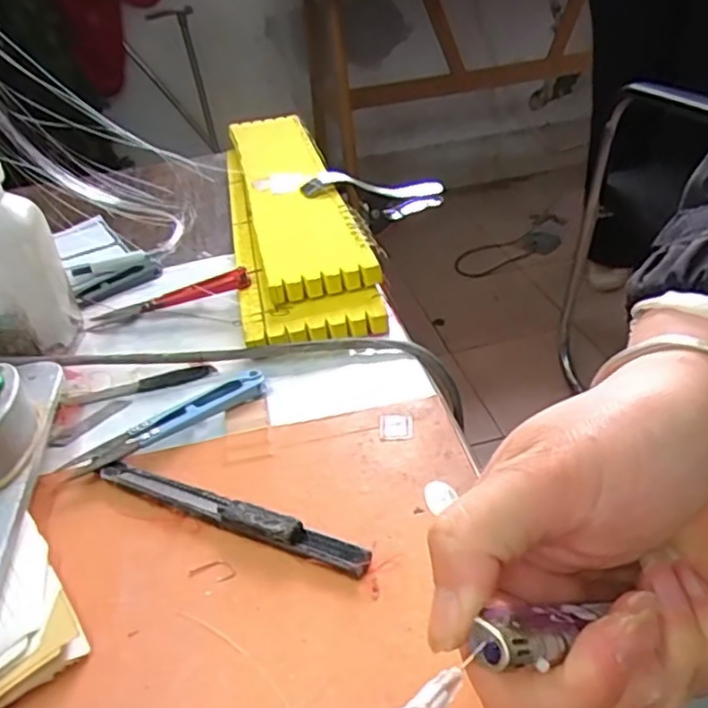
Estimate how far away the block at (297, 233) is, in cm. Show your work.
Edge pixels: (291, 115), (316, 340)
Real size across the line of sight: about 16.6 cm
Apparent size = sqrt((316 - 291)^2 + (340 - 115)^2) = 226 px
Focal length: about 670 px
Depth = focal length * real size / apparent size = 670 * 16.6 / 226 = 49.2 cm
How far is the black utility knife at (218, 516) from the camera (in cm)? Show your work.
Edge pixels: (104, 466), (370, 565)
Real size across the line of sight: about 11.2 cm
Apparent size = sqrt((370 - 104)^2 + (565 - 466)^2) = 284 px
Depth = focal length * real size / apparent size = 670 * 11.2 / 284 = 26.4 cm
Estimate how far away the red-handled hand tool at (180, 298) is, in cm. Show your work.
Edge pixels: (99, 325), (249, 275)
Real size across the line of sight: about 9.6 cm
Apparent size = sqrt((249 - 99)^2 + (325 - 275)^2) = 158 px
Depth = focal length * real size / apparent size = 670 * 9.6 / 158 = 40.7 cm
